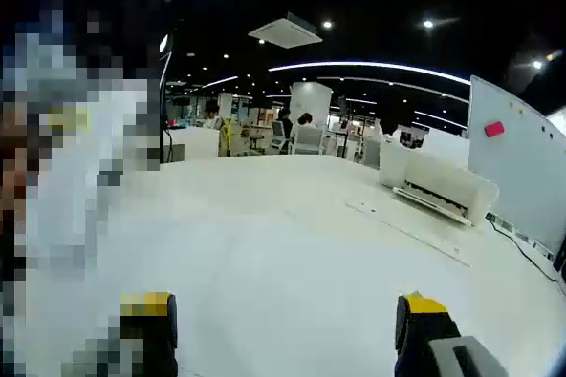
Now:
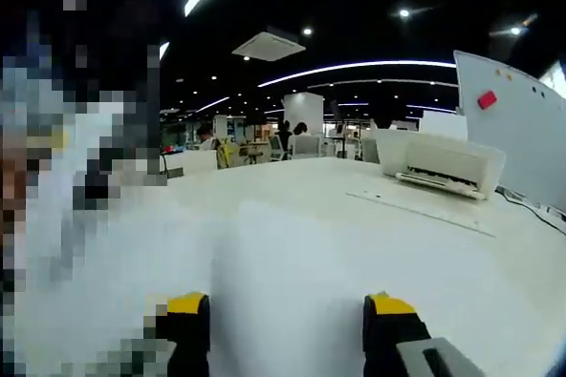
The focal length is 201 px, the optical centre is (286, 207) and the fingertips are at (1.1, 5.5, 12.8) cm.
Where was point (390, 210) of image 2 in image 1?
[381, 227]
